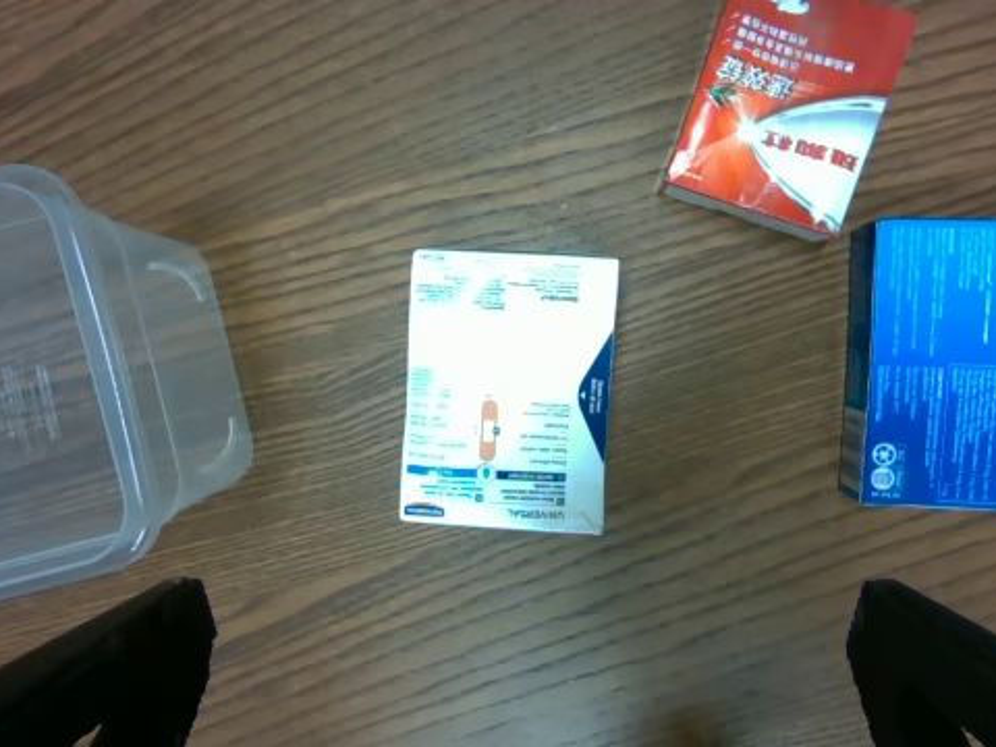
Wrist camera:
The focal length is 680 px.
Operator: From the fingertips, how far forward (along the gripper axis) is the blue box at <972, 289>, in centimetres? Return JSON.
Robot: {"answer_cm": 17.4}
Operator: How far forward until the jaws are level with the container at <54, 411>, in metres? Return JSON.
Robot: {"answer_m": 0.207}
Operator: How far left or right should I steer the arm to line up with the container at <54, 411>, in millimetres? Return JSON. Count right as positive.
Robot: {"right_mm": -223}
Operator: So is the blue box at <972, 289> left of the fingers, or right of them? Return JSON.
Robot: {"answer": "right"}
